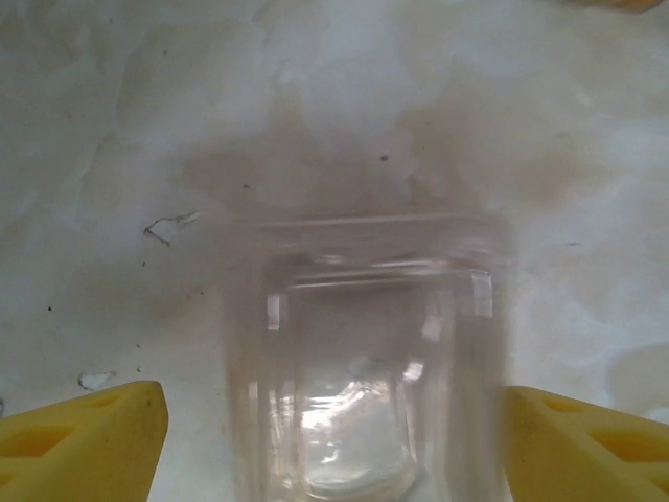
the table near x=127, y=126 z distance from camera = 12 cm
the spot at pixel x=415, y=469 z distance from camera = 13 cm
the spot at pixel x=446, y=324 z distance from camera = 13 cm
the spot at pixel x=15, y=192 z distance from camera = 12 cm
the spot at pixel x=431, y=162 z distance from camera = 12 cm
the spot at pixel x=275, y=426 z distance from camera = 13 cm
